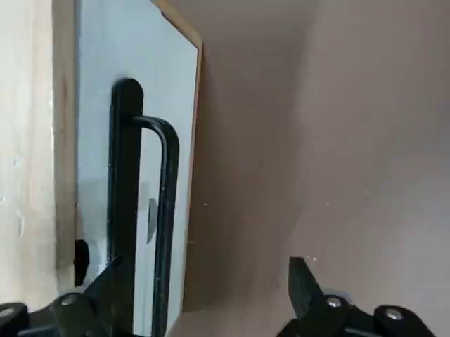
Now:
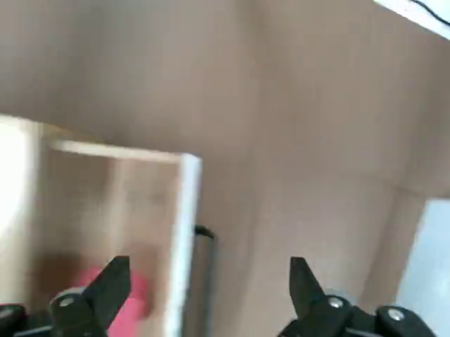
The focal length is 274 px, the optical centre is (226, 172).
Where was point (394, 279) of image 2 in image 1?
out of view
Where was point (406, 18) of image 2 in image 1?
out of view
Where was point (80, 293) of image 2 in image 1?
on the gripper
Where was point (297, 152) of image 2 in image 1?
out of view
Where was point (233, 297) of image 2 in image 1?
[364, 261]
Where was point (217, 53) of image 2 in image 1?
out of view
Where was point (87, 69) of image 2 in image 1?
out of view
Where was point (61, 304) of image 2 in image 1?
on the gripper
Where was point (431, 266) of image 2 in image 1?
out of view
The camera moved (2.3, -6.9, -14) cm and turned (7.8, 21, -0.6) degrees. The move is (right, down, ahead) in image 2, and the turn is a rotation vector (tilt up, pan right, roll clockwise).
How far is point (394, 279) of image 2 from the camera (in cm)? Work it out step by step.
In image 1: out of view, so can't triangulate
Estimated depth ≈ 48.8 cm
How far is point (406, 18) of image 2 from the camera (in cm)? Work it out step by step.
In image 1: out of view, so can't triangulate
Estimated depth ≈ 47.3 cm
